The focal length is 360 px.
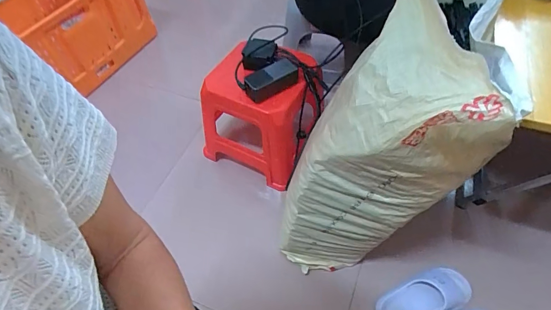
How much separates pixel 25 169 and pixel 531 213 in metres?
1.260

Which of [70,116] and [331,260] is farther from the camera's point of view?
[331,260]

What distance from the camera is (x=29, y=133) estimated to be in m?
0.204

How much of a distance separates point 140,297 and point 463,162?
482 millimetres

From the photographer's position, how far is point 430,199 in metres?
0.593

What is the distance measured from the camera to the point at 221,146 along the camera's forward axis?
967 millimetres

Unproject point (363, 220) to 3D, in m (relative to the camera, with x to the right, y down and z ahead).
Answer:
(0.168, 0.126, 0.682)

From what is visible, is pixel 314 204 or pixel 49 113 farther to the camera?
pixel 314 204

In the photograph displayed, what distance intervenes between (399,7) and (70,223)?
1.970 ft

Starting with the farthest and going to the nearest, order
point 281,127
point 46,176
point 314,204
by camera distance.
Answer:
point 281,127
point 314,204
point 46,176

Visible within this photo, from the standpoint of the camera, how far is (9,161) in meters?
0.198

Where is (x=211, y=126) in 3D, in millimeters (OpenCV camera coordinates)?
(-167, -76, 936)

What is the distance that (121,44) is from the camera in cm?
115.3

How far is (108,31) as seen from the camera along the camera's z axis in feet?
3.675

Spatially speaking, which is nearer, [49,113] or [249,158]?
[49,113]

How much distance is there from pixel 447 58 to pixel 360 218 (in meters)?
0.334

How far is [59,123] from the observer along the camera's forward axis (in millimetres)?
229

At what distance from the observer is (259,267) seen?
1058 mm

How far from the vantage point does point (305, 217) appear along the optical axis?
74.7 cm

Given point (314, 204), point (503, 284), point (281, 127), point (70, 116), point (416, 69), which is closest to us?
point (70, 116)

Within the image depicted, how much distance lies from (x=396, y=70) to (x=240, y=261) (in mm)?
787

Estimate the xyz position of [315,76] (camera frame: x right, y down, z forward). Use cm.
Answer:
(10.0, -19.5, 88.7)

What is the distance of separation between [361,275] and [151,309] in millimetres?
664
